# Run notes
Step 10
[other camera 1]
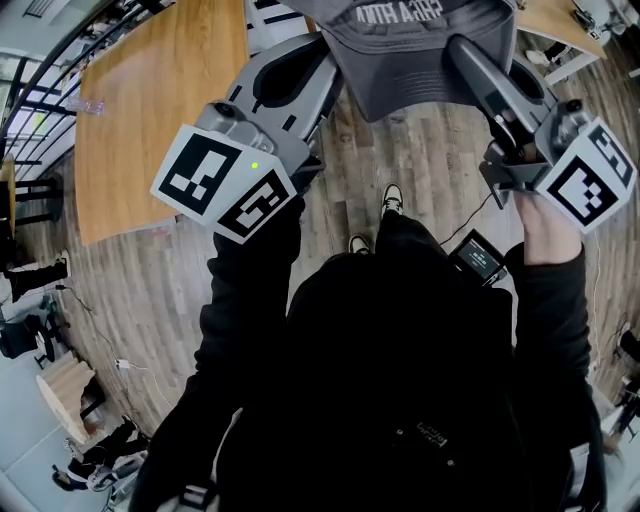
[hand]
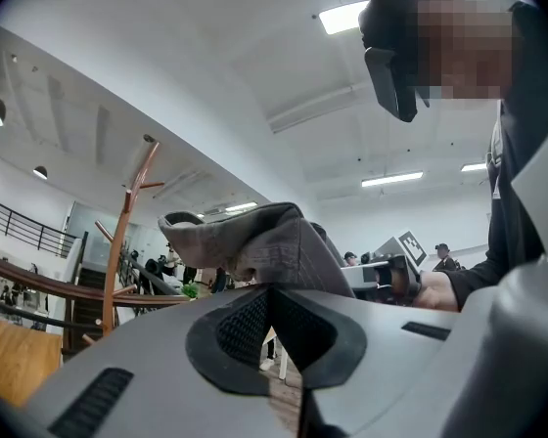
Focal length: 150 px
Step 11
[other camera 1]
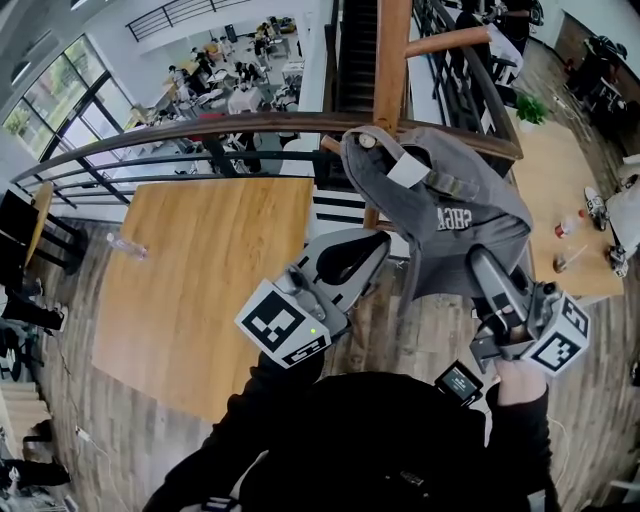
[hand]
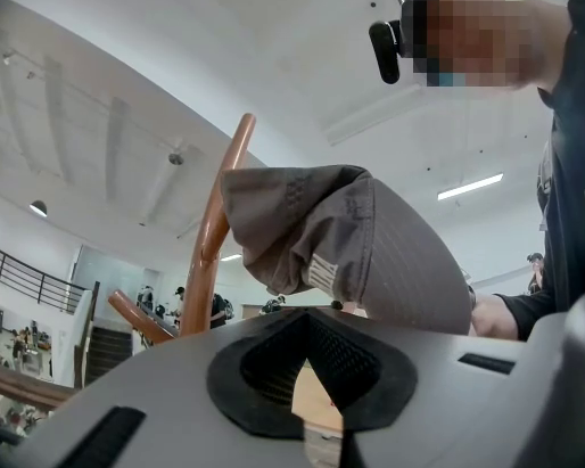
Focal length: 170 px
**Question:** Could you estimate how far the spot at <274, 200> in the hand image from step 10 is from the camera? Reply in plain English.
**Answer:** The distance from the camera to the spot at <274, 200> in the hand image from step 10 is 2.196 metres.

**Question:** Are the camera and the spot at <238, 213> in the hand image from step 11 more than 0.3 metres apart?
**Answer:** No.

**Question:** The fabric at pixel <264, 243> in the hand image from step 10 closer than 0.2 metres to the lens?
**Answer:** Yes.

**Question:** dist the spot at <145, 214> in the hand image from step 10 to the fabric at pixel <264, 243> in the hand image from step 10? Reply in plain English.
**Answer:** The estimated distance from the fabric at pixel <264, 243> in the hand image from step 10 to the spot at <145, 214> in the hand image from step 10 is 5.146 metres.

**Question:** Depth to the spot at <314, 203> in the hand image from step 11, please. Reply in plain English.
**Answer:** From where the picture was taken, the spot at <314, 203> in the hand image from step 11 is about 0.118 metres away.

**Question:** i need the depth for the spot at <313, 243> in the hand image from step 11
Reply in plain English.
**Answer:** Along the camera's viewing axis, the spot at <313, 243> in the hand image from step 11 is 0.112 metres out.

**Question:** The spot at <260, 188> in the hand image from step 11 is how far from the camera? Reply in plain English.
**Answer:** The z-distance from the camera to the spot at <260, 188> in the hand image from step 11 is 0.123 metres.

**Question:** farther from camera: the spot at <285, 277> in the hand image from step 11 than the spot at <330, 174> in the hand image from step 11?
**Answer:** Yes.

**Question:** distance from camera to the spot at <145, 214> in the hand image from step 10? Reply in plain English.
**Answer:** The estimated depth of the spot at <145, 214> in the hand image from step 10 from the camera is 3.568 metres.

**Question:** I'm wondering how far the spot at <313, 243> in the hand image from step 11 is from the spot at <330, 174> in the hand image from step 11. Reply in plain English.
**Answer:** The actual distance between the spot at <330, 174> in the hand image from step 11 and the spot at <313, 243> in the hand image from step 11 is close to 0.049 metres.

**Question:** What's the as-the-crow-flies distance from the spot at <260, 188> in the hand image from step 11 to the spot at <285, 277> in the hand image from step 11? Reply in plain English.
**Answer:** A straight line from the spot at <260, 188> in the hand image from step 11 to the spot at <285, 277> in the hand image from step 11 would be 0.073 metres long.

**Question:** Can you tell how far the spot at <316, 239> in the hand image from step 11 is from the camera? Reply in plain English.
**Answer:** The distance between the camera and the spot at <316, 239> in the hand image from step 11 comes out to 0.110 metres.

